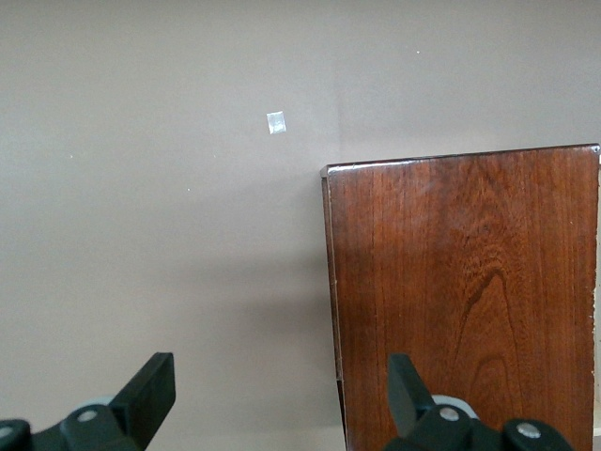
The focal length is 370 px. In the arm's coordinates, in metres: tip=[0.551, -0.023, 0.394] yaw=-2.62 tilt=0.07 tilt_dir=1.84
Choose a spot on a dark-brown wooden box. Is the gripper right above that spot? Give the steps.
Dark-brown wooden box: at (462, 254)
Spot straight below the gripper: (301, 229)
Gap right in the image ~ 0.159 m
Gap up in the image ~ 0.006 m, ignoring height (the point only appears below the landing spot because of the viewpoint)
Image right, in the arm's axes = (cos(yaw), sin(yaw)) = (cos(-2.62), sin(-2.62)) = (-0.867, -0.498)
Image up, in the arm's axes = (-sin(yaw), cos(yaw)) = (0.498, -0.867)
Move = gap right * image right + gap up * image up = 0.159 * (-0.867, -0.498) + 0.006 * (0.498, -0.867) = (-0.135, -0.084) m
Goal = tip + move = (0.551, -0.023) + (-0.135, -0.084) = (0.416, -0.107) m
Length of the move = sqrt((-0.135)**2 + (-0.084)**2) = 0.159 m
Lined up (within 0.02 m)? 0.159 >= 0.02, so no
